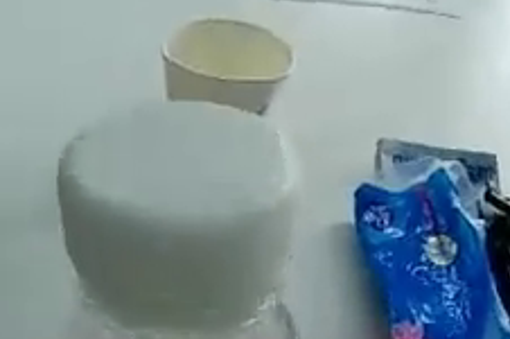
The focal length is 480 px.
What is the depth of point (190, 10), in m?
0.437
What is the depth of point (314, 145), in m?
0.326
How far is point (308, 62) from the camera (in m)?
0.397
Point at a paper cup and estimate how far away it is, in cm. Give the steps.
Pixel: (233, 64)
Edges: (162, 53), (287, 73)
Size in the image = sqrt((287 - 162)^2 + (73 - 53)^2) = 127 px
Real size ≈ 7.0 cm
Depth = focal length * real size / size in the image = 480 * 7.0 / 127 = 26.5 cm
